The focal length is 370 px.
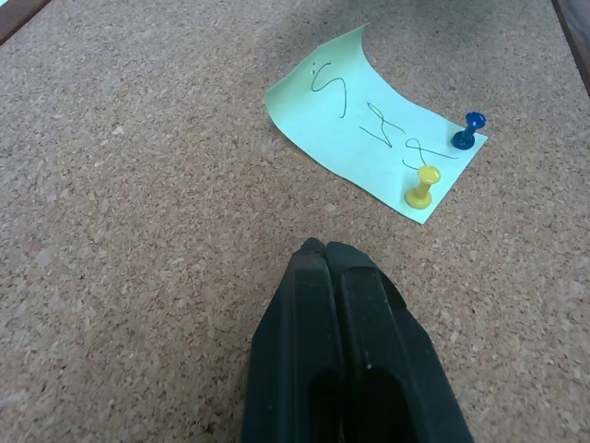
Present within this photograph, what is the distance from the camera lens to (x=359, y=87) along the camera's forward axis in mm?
151

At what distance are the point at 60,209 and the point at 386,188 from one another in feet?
0.350

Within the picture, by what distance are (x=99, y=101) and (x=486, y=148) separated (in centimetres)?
15.2

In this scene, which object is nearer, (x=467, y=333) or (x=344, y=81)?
(x=467, y=333)

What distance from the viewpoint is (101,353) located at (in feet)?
0.304

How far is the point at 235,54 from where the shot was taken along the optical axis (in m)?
0.163

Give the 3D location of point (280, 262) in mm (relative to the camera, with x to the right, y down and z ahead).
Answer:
(-4, 11, 107)

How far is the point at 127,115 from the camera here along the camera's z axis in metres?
0.141

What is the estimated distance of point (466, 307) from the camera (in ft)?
0.327

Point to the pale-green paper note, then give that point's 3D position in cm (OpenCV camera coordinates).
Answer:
(369, 129), at (2.8, -3.6, 13.8)

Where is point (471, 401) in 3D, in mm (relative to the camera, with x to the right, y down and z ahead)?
(43, 43, 87)

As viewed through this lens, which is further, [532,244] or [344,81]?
[344,81]

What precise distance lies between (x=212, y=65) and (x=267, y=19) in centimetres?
4.5

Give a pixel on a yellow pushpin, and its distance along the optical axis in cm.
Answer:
(421, 187), 11.1 cm

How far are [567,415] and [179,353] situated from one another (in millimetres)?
95

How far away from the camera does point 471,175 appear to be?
12.6 cm

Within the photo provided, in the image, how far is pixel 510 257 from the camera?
10.8 cm

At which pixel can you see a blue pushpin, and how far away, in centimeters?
(469, 129), 12.5 centimeters

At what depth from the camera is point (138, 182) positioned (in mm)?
123

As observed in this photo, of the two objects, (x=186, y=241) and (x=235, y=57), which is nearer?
(x=186, y=241)
